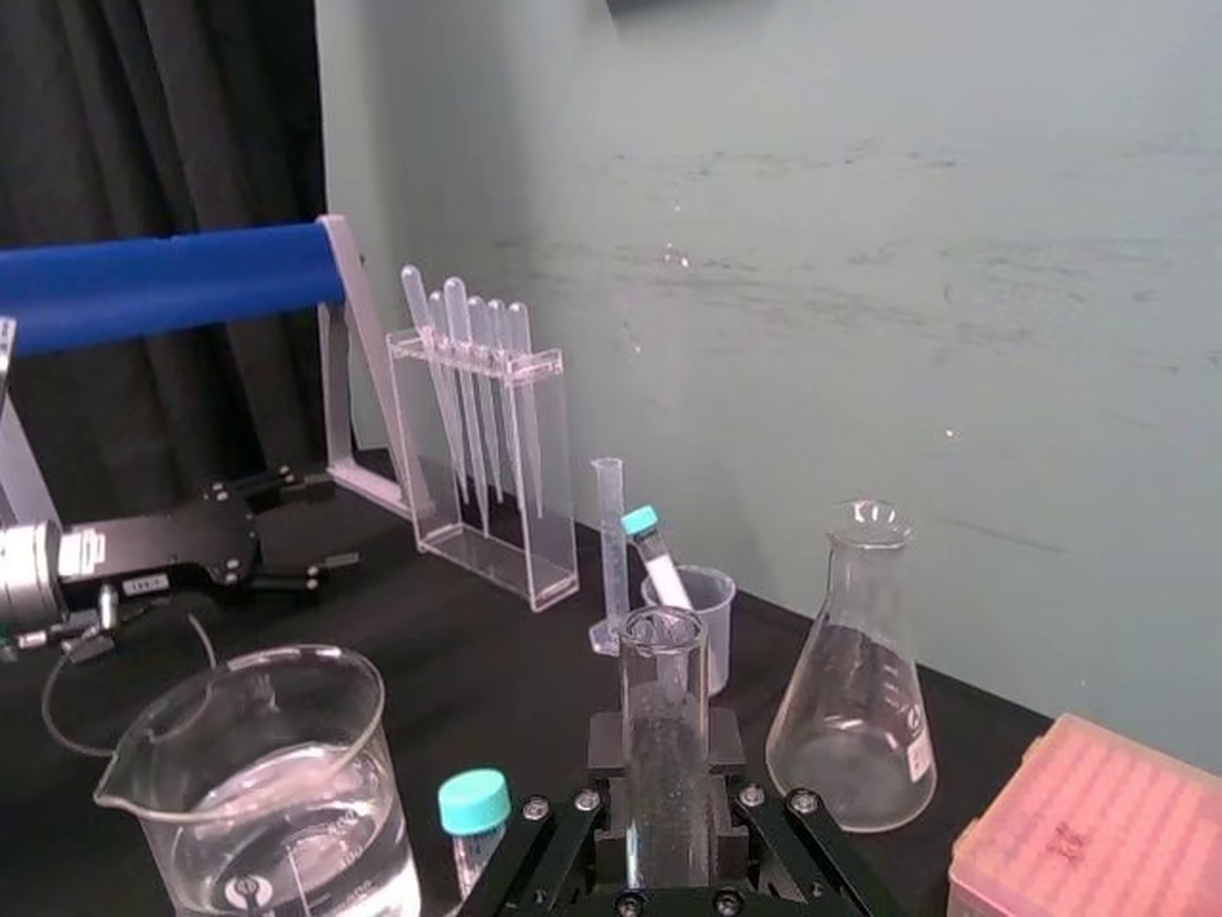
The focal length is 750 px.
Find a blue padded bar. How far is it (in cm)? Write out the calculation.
Pixel: (69, 297)
Edges: (164, 240), (175, 329)
Size in the image = √((175 − 164)² + (329 − 240)²) = 90 px
Physical size ≈ 6.8 cm
Distance = focal length × physical size / size in the image = 750 × 6.8 / 90 = 56.7 cm
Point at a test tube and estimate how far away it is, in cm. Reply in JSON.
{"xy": [676, 788], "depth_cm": 14.7}
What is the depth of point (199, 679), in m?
0.30
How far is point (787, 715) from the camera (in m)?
0.38
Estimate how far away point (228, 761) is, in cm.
30.6
